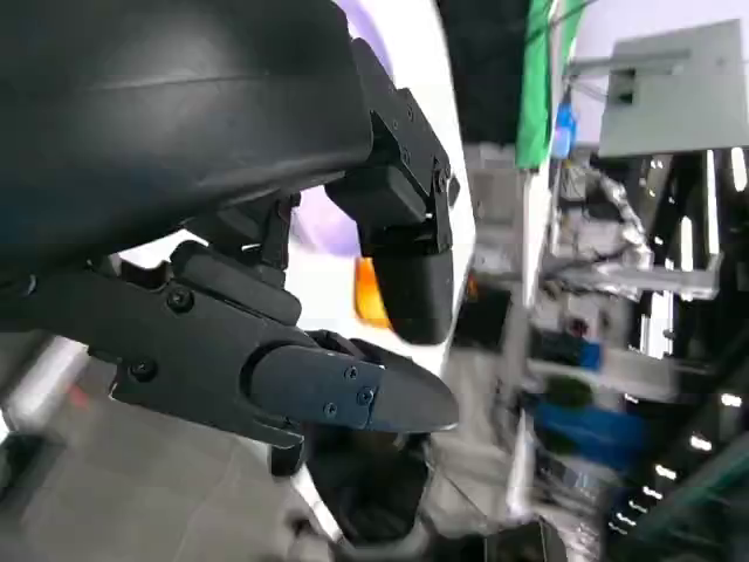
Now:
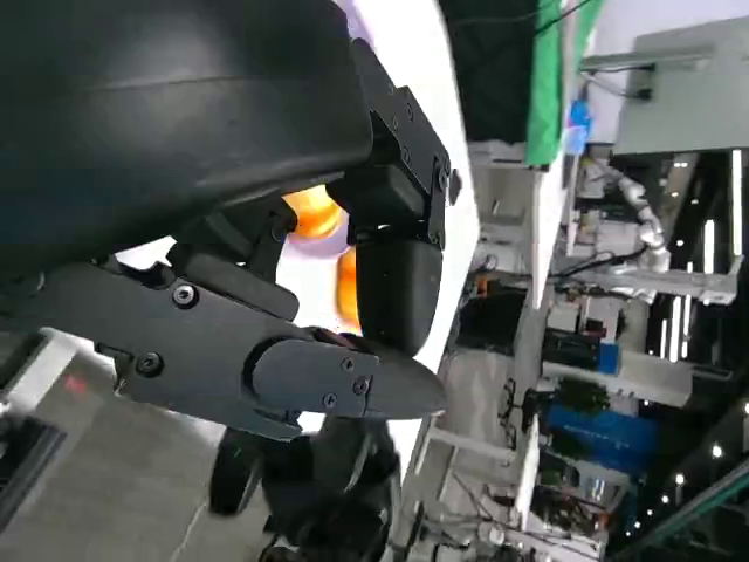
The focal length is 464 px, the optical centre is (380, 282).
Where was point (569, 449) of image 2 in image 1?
[554, 444]
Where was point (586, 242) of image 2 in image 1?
[568, 242]
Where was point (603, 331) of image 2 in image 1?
[585, 329]
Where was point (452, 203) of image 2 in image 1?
[451, 205]
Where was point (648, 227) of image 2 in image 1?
[630, 226]
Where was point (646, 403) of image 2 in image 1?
[629, 398]
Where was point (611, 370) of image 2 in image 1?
[594, 367]
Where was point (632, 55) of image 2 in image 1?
[612, 61]
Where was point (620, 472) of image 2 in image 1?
[604, 466]
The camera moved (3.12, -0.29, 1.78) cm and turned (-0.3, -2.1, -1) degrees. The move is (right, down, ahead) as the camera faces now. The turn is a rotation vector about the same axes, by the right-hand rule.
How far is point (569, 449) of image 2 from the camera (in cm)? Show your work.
Same point in image 1: (554, 444)
Lens distortion: small
With the camera's turn undone = (554, 444) rotated by (0.3, 2.1, 1) degrees = (570, 447)
Shift in y = 447 - 449 = -2 px, too small to triangulate
Depth: about 481.8 cm
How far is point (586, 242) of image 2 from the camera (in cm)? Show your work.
Same point in image 1: (568, 242)
Lens distortion: small
With the camera's turn undone = (568, 242) rotated by (0.3, 2.1, 1) degrees = (589, 242)
Shift in x = 589 - 586 = 3 px, too small to triangulate
Depth: about 399.6 cm
